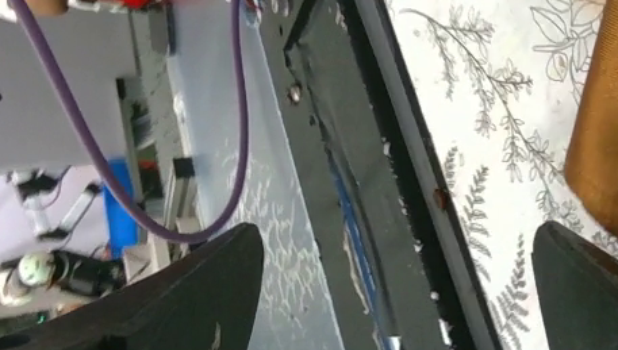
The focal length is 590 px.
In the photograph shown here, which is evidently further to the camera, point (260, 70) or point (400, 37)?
point (260, 70)

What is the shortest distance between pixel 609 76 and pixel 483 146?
79 millimetres

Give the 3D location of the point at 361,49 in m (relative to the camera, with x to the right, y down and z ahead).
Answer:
(0.027, -0.063, 0.293)

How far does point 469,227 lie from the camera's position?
0.730ft

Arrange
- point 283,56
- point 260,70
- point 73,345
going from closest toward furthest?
1. point 73,345
2. point 283,56
3. point 260,70

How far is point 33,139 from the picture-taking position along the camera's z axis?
2.192 meters

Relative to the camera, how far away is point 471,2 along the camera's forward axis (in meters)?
0.203

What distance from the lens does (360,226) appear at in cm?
32.1

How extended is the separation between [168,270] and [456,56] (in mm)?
146

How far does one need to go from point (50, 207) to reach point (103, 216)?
226 mm

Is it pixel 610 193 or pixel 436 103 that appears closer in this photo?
pixel 610 193

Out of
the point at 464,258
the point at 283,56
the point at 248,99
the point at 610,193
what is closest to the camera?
the point at 610,193

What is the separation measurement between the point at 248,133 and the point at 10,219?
111.36 inches

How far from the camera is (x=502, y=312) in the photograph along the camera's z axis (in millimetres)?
211

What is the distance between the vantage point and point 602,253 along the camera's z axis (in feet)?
0.361

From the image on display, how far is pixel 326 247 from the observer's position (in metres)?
0.367

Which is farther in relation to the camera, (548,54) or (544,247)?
(548,54)

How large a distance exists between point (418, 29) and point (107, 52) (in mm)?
2232

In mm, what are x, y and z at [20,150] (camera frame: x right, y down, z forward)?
(-977, -86, 2180)

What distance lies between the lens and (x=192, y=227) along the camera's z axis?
0.862 metres

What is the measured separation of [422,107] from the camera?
245mm

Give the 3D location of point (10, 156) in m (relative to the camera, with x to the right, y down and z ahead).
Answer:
(-1.007, -0.067, 2.171)

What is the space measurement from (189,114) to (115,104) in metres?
1.620
